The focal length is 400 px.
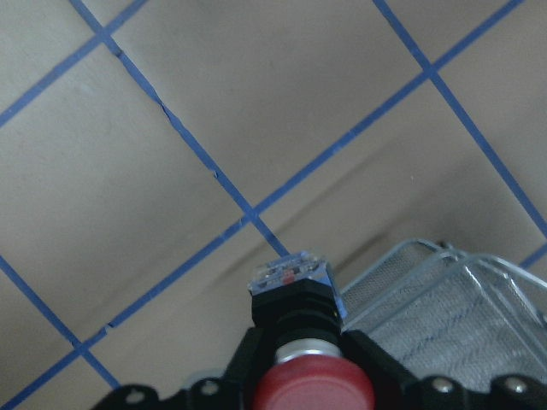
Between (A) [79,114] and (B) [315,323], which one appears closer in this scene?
(B) [315,323]

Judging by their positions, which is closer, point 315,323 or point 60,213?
point 315,323

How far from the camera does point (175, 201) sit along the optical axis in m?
0.419

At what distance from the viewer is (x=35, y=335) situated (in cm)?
43.1

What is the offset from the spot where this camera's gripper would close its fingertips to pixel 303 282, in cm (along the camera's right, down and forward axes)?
(0.1, -2.4, 1.5)

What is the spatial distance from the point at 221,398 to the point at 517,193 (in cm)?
42.9

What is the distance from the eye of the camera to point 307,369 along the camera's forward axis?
120mm

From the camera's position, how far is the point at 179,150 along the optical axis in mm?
413

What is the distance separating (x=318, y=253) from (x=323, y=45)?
0.709 ft

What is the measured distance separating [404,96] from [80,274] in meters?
0.391

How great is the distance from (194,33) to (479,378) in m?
0.475

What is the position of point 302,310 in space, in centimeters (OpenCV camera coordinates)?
(1.1, 4.2, 15.8)

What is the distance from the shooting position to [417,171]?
422mm

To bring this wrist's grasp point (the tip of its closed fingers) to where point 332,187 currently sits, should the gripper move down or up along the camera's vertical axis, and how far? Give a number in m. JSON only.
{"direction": "up", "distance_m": 0.076}

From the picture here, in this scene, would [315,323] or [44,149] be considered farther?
[44,149]

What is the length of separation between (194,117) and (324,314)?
0.305m

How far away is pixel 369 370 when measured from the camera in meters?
0.127

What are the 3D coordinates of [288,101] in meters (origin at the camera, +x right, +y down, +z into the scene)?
(0.014, -0.107, 0.411)

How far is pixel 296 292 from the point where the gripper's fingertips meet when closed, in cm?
2.2

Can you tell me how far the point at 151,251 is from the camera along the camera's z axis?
0.424m

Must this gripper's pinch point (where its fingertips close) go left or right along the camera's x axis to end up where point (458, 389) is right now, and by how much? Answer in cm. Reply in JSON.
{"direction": "right", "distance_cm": 3.6}

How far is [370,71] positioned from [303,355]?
349mm

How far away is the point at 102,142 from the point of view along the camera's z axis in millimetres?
411

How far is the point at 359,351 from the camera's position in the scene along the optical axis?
135 millimetres

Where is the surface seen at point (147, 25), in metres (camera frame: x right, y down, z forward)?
(-0.129, -0.181, 0.399)
